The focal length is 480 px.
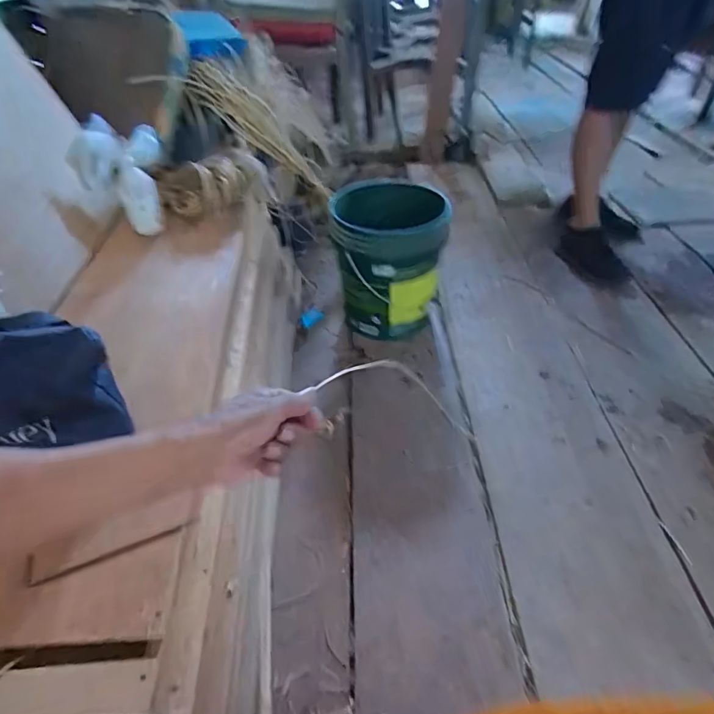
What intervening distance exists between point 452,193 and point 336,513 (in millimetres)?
1530

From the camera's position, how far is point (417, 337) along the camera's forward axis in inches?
49.55

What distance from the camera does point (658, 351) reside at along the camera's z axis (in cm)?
119.9

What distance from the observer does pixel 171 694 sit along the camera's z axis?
0.51 m

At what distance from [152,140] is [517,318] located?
1.03 meters

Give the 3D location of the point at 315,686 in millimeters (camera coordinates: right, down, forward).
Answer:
(-64, 505, 740)

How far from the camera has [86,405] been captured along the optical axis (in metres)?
0.60

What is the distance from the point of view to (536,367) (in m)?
1.20

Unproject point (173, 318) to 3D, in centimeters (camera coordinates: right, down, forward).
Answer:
(-34.1, -7.2, 89.8)

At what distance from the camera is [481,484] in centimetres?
99.5

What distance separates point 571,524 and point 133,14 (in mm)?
1627

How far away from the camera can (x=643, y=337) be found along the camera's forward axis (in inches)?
48.98

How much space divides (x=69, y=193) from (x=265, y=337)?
1.674ft

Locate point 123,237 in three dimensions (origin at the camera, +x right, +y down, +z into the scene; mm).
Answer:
(-531, -273, 1100)

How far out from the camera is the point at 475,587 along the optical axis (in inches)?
32.30

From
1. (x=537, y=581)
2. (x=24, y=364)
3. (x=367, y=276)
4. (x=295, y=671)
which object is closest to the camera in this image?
(x=24, y=364)

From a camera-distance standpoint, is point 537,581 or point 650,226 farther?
point 650,226

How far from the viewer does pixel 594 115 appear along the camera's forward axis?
4.613ft

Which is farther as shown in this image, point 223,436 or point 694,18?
point 694,18

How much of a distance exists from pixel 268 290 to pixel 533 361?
680 mm

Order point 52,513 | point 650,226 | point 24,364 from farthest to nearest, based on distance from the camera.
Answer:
point 650,226
point 24,364
point 52,513

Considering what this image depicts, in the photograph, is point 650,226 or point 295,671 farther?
point 650,226

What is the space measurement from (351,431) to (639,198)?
1.60m
